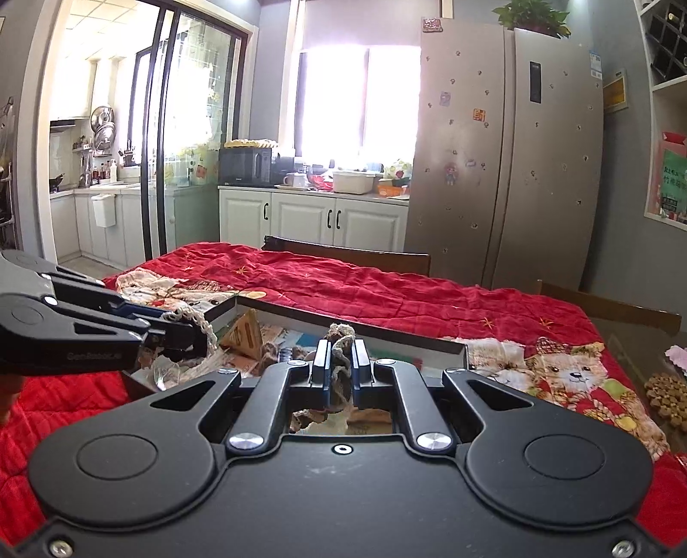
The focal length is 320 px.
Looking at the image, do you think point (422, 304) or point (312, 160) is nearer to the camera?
point (422, 304)

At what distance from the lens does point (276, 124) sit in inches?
89.02

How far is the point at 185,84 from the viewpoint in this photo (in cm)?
178.9

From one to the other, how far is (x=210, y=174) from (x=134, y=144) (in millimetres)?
1726

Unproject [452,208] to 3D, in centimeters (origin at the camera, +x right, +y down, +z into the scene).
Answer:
(49.6, -27.5, 135.2)

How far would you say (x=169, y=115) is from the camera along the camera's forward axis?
1.708m

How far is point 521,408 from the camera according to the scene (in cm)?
6.1

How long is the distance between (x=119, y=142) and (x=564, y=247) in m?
4.349

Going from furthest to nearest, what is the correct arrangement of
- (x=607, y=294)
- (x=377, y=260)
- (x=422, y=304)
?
(x=607, y=294), (x=377, y=260), (x=422, y=304)

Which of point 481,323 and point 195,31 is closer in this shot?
point 481,323

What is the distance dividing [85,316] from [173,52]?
6.895 ft

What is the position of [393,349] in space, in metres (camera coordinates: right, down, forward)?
(0.063, 0.096, 0.379)

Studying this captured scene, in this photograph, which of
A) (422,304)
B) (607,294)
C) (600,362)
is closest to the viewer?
(600,362)

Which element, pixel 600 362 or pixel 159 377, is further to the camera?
pixel 600 362

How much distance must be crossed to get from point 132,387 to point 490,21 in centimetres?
247.9

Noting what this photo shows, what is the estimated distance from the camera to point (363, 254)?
81.3cm

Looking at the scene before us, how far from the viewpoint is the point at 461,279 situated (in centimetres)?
142.3

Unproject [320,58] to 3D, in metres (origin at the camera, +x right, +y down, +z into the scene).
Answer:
(-0.160, -1.646, 2.098)

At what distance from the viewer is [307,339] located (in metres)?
0.403

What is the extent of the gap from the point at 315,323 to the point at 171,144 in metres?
1.989

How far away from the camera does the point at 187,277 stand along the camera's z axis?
57.0 centimetres

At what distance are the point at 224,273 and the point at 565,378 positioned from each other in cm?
61.2

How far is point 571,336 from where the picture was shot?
0.424 m
